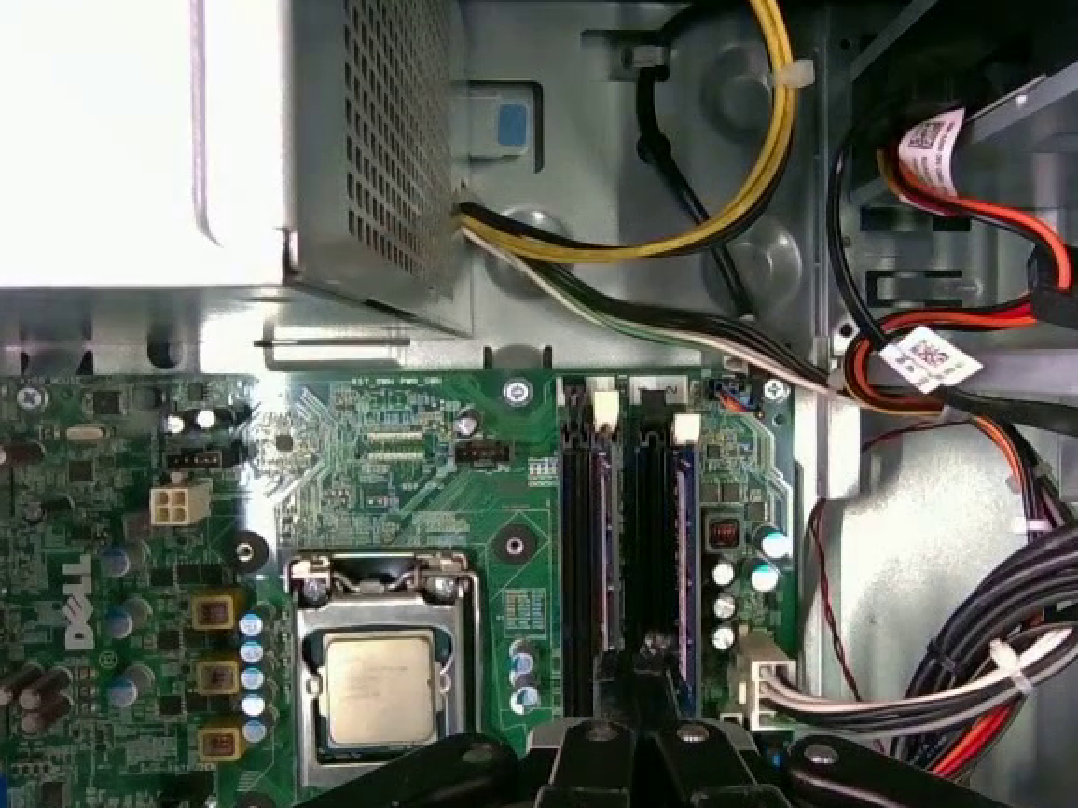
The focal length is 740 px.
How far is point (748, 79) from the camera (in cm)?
22.0
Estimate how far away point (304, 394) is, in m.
0.205
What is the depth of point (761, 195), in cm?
15.8
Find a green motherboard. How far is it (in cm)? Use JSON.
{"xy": [273, 583], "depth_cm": 20.5}
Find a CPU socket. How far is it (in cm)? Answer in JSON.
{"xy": [388, 624], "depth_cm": 20.3}
